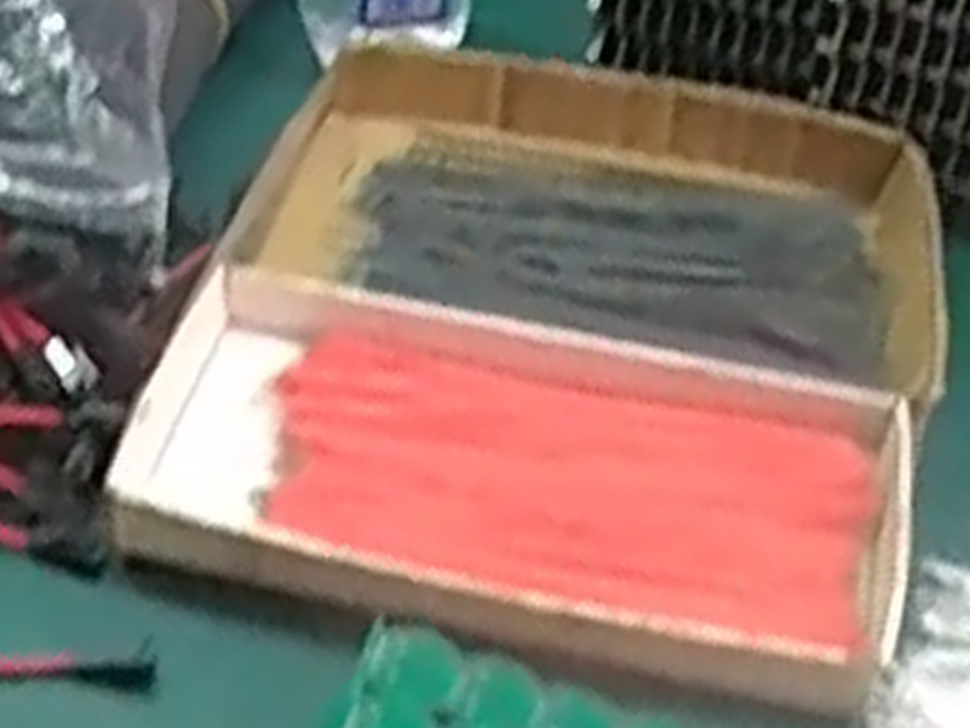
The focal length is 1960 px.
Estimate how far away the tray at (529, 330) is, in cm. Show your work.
Edge pixels: (138, 397), (909, 571)
Physical size: about 21.3 cm
Size in the image = sqrt((909 - 138)^2 + (571 - 397)^2) = 790 px
Distance from the camera = focal length * physical size / size in the image = 1960 * 21.3 / 790 = 52.8 cm
